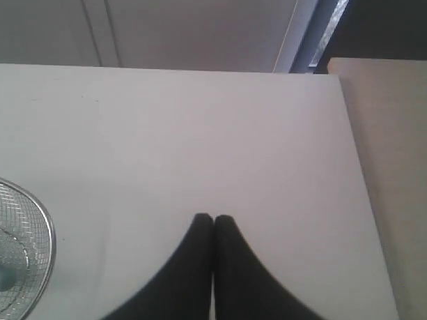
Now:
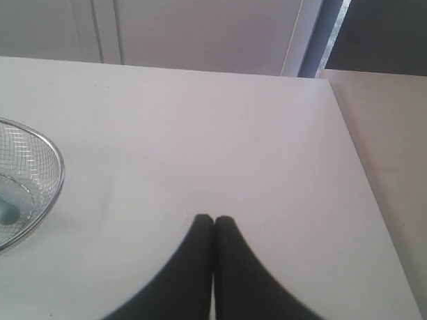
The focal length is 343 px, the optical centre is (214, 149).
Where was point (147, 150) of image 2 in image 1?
[143, 183]
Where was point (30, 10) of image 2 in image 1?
out of view
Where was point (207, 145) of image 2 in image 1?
[206, 172]
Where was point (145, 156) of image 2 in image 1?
[141, 190]
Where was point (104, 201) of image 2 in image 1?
[102, 250]
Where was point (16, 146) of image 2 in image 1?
[3, 198]
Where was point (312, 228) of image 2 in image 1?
[316, 270]
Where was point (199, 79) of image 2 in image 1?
[194, 83]
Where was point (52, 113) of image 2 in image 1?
[37, 140]
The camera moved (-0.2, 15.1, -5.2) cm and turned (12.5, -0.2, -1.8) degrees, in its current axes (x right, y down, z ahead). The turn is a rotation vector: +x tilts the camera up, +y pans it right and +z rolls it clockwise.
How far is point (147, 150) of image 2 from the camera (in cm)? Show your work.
In image 1: (143, 183)
Lens distortion: small
Without the rotation = (143, 183) rotated by (-12.5, 0.2, 1.8) degrees = (139, 259)
Disparity in y = 259 − 150 = 109 px
Pixels from centre = 259 − 149 = 110 px
Depth = (focal length × move down − pixels from centre × move ahead) ÷ disparity = (343 × 15.1 − 110 × (-5.2)) ÷ 109 = (5179.3 − (-572)) ÷ 109 = 5751.3 ÷ 109 = 52.8 cm
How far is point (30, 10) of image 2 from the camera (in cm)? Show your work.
In image 1: out of view, so can't triangulate
Depth by eye ≈ 87.3 cm
